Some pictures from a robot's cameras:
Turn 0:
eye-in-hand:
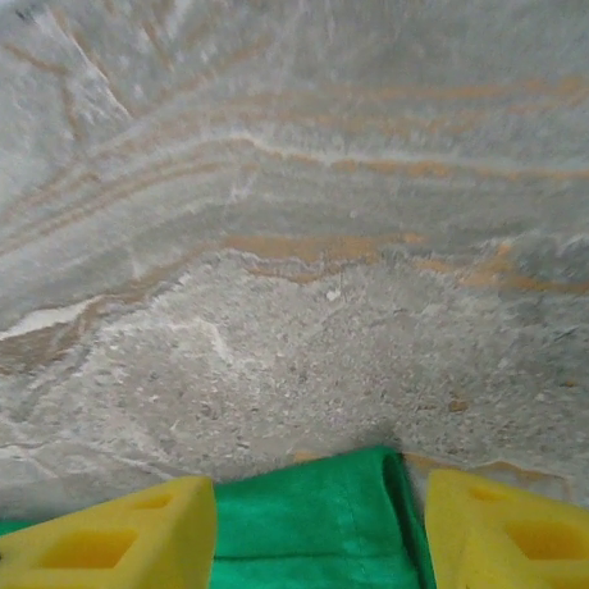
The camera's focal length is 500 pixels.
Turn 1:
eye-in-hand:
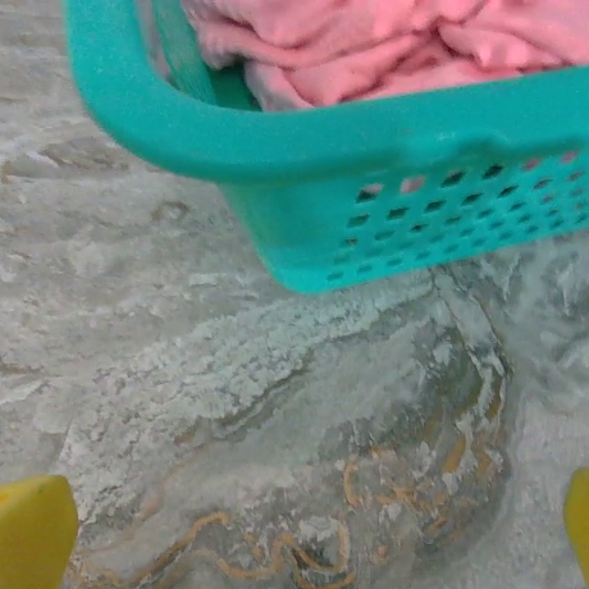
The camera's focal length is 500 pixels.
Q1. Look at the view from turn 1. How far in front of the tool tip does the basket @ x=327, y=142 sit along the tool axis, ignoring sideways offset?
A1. 13 millimeters

